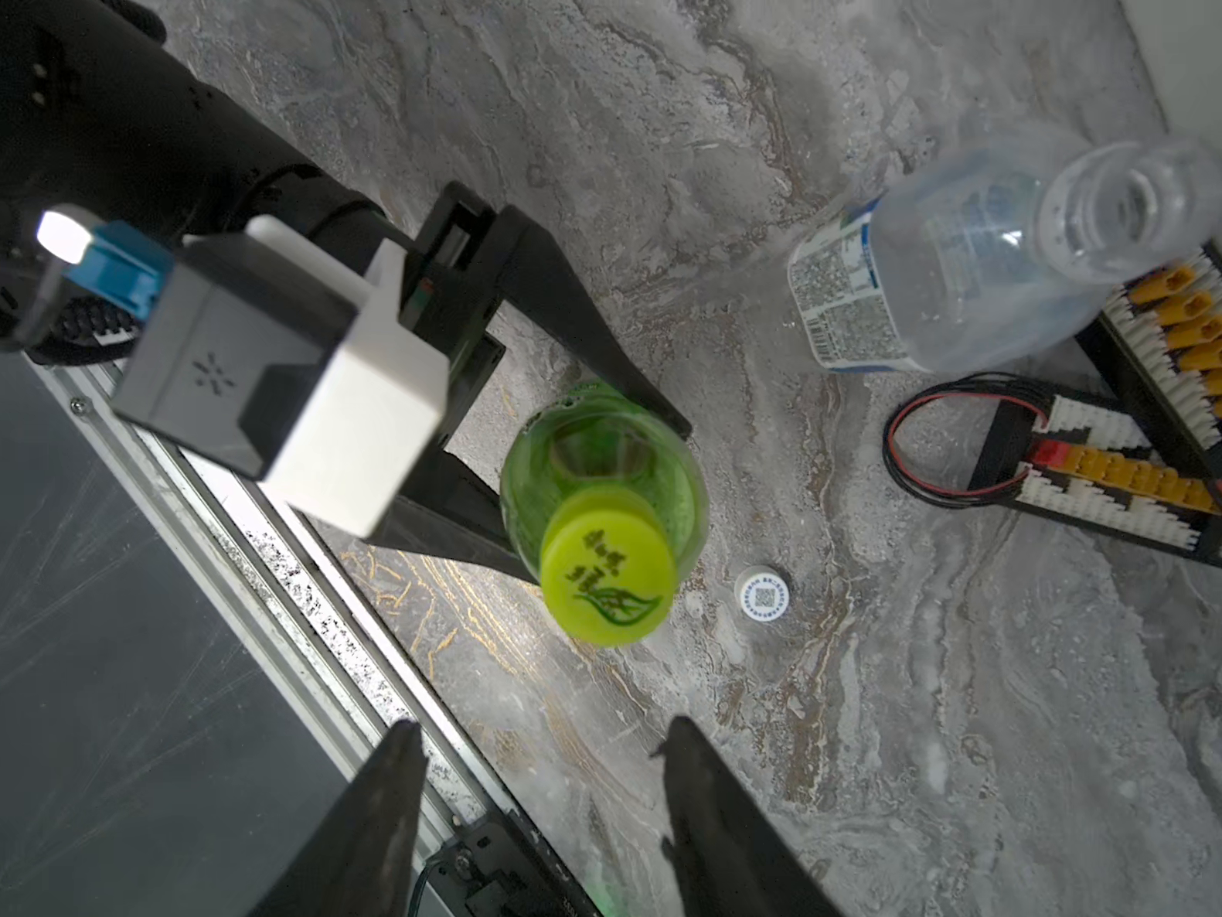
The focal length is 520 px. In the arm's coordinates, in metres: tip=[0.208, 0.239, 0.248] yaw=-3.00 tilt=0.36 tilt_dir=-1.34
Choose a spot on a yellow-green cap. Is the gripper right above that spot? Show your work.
Yellow-green cap: at (610, 580)
Where the gripper would land: (562, 498)
Error right in the image ≈ 0.012 m
Error up in the image ≈ 0.023 m (as if seen from straight overhead; perspective puts the point's pixel below the landing spot)
Image right, in the arm's axes = (cos(yaw), sin(yaw)) = (cos(-3.00), sin(-3.00)) = (-0.990, -0.141)
Image up, in the arm's axes = (-sin(yaw), cos(yaw)) = (0.141, -0.990)
Move = error right * image right + error up * image up = 0.012 * (-0.990, -0.141) + 0.023 * (0.141, -0.990) = (-0.009, -0.024) m
Goal = tip + move = (0.208, 0.239) + (-0.009, -0.024) = (0.199, 0.215) m
Distance to move = sqrt((-0.009)^2 + (-0.024)^2) = 0.026 m
Lined up (within 0.02 m)? 0.026 >= 0.02, so no
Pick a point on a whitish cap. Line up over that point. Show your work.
Whitish cap: at (761, 598)
Where the gripper would land: (562, 498)
Error right in the image ≈ 0.123 m
Error up in the image ≈ -0.055 m
Image right, in the arm's axes = (cos(yaw), sin(yaw)) = (cos(-3.00), sin(-3.00)) = (-0.990, -0.141)
Image up, in the arm's axes = (-sin(yaw), cos(yaw)) = (0.141, -0.990)
Move = error right * image right + error up * image up = 0.123 * (-0.990, -0.141) + (-0.055) * (0.141, -0.990) = (-0.130, 0.037) m
Goal = tip + move = (0.208, 0.239) + (-0.130, 0.037) = (0.078, 0.276) m
Distance to move = sqrt((-0.130)^2 + 0.037^2) = 0.135 m
Lined up to begin with (within 0.02 m)? 0.135 >= 0.02, so no
